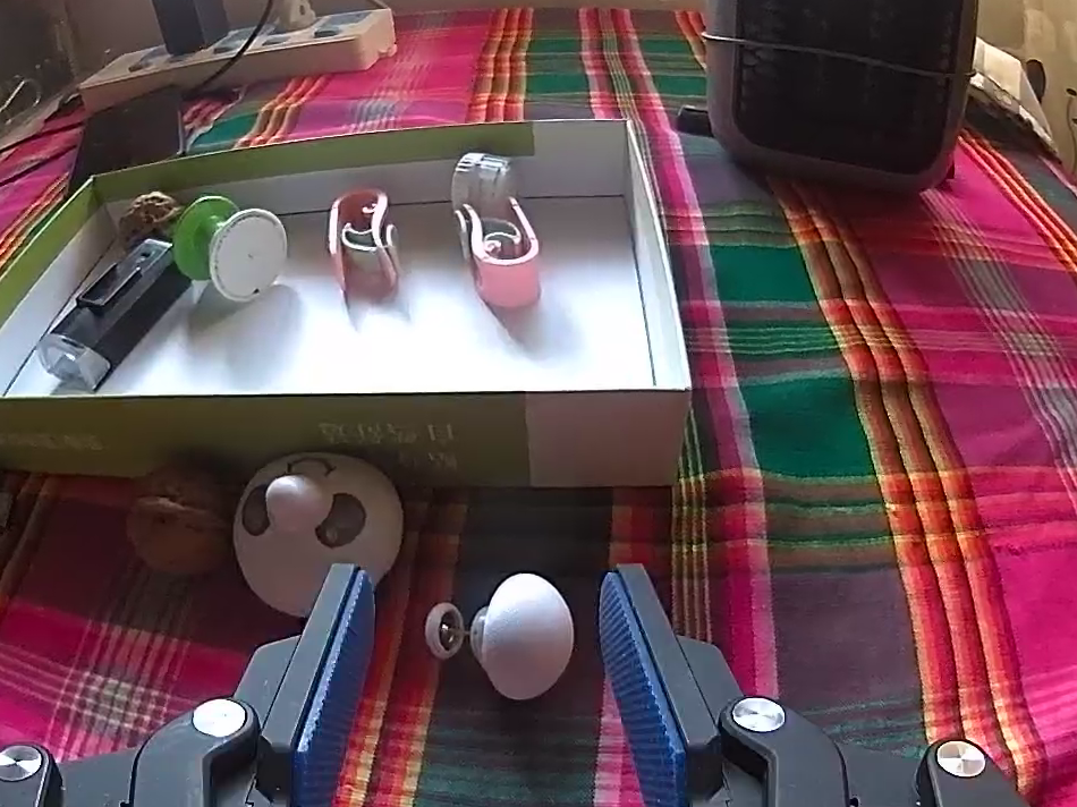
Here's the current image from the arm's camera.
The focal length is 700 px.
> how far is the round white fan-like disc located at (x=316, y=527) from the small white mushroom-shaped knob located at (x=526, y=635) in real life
5.5 cm.
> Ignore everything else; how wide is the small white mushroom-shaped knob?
2.0 cm.
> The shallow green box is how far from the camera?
16.8 cm.
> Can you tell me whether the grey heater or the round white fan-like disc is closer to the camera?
The round white fan-like disc.
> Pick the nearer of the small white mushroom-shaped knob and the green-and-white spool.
The small white mushroom-shaped knob.
